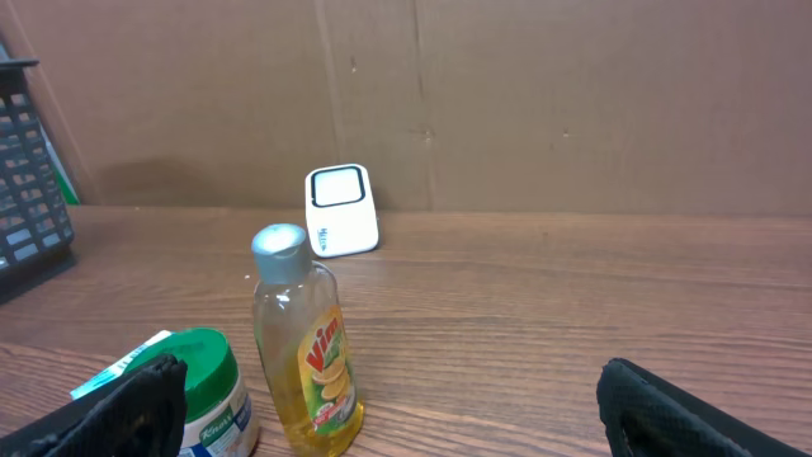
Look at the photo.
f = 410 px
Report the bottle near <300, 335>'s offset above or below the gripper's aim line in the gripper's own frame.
8.6 cm down.
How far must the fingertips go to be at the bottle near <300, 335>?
Approx. 15.8 cm.
